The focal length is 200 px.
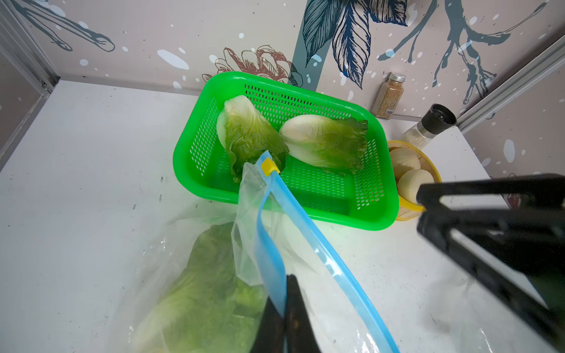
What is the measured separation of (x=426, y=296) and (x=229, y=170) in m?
0.444

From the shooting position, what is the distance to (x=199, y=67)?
48.3 centimetres

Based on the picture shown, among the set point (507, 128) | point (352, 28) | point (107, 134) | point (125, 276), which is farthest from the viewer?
point (507, 128)

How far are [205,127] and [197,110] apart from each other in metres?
0.031

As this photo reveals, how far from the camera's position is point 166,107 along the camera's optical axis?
0.449 meters

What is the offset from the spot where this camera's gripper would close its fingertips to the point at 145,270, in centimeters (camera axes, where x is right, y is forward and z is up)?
(-20.6, 20.4, -8.8)

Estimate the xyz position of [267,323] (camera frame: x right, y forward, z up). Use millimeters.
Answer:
(-5, 67, -48)

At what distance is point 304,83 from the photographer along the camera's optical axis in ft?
1.815

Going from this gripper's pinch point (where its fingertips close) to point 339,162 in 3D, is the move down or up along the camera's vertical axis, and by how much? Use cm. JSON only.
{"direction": "up", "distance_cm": 7.0}

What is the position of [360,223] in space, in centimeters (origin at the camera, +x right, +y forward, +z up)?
(12.4, 31.1, -7.5)

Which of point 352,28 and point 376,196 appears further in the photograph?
point 352,28

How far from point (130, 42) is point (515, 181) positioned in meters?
0.619

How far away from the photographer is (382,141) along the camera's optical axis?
1.362ft

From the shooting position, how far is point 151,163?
38.0 centimetres

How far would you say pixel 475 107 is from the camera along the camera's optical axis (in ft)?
2.207

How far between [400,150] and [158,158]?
1.726ft

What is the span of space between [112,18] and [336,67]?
49.8 cm

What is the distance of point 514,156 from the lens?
0.595 m

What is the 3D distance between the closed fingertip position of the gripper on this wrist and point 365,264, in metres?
0.347

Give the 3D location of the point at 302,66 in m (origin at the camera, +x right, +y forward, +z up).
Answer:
(0.056, 0.516, 0.257)

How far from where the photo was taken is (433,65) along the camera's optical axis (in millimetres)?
560

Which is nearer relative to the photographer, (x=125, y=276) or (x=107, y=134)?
(x=125, y=276)

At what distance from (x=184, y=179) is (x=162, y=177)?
124mm

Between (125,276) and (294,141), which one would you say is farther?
(294,141)

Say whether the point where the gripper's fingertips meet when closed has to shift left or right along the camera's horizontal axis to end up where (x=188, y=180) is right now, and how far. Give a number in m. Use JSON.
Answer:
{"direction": "left", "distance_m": 0.131}

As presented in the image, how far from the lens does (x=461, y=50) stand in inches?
21.07

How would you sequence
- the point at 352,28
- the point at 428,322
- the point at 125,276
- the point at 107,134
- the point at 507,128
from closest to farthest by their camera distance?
the point at 125,276, the point at 428,322, the point at 107,134, the point at 352,28, the point at 507,128
